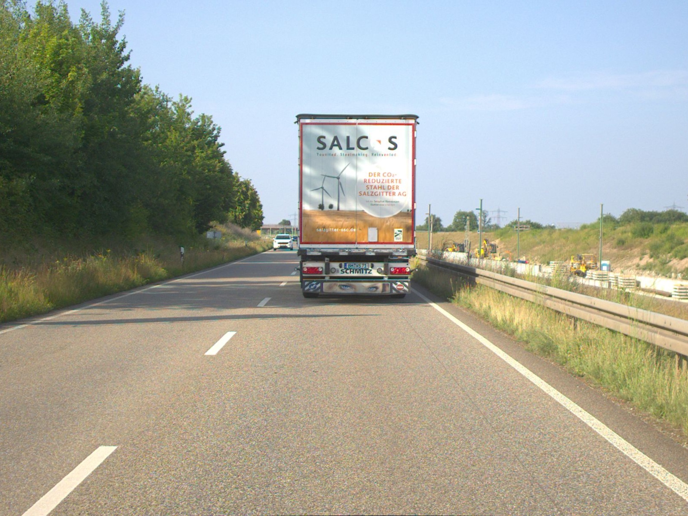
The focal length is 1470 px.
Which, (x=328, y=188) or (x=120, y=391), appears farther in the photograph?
(x=328, y=188)

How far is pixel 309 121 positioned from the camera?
30.5m

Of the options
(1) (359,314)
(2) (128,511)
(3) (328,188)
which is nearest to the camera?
(2) (128,511)

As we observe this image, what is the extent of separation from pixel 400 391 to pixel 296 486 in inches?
214

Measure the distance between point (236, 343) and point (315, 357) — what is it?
91.1 inches

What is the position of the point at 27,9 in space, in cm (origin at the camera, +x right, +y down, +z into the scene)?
(-1229, -959, 5737)

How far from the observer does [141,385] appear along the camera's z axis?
14776mm

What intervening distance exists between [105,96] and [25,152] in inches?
238

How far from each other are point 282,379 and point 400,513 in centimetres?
732

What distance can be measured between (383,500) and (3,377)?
8.13 m

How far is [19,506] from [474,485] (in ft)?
8.92

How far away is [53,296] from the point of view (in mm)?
29200

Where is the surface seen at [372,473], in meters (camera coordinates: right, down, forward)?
(0.18, 1.37, 9.44)

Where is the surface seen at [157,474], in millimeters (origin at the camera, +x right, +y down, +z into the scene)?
(-1173, 1355, 9285)

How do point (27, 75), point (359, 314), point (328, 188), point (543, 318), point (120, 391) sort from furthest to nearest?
point (27, 75)
point (328, 188)
point (359, 314)
point (543, 318)
point (120, 391)

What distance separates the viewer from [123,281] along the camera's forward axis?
124 ft

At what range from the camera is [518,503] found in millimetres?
8412

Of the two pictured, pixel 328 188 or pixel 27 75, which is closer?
pixel 328 188

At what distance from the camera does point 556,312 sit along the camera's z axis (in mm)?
21492

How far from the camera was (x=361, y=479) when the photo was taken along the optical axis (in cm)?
931

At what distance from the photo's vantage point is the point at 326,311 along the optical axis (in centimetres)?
2844

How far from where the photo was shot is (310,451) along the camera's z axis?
34.1 feet

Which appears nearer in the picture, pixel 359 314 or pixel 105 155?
pixel 359 314
